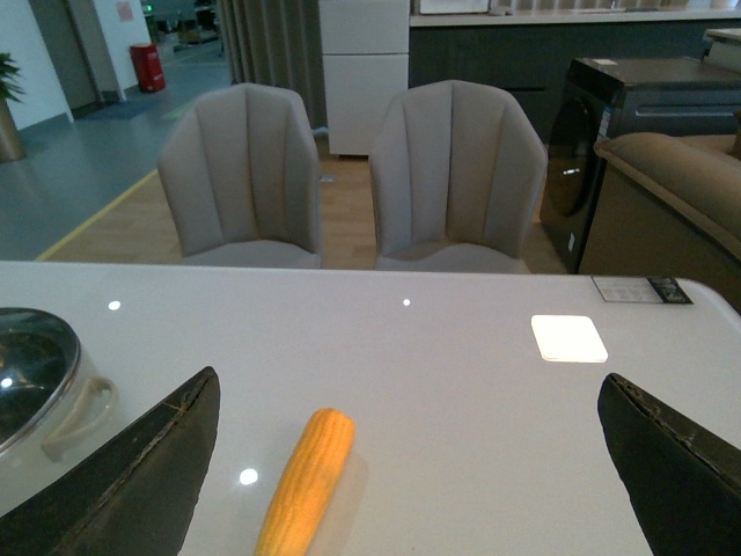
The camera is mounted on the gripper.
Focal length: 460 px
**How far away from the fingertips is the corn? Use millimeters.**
356 millimeters.

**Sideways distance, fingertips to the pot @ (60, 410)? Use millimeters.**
264 millimeters left.

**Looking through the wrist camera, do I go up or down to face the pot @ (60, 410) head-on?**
Down.

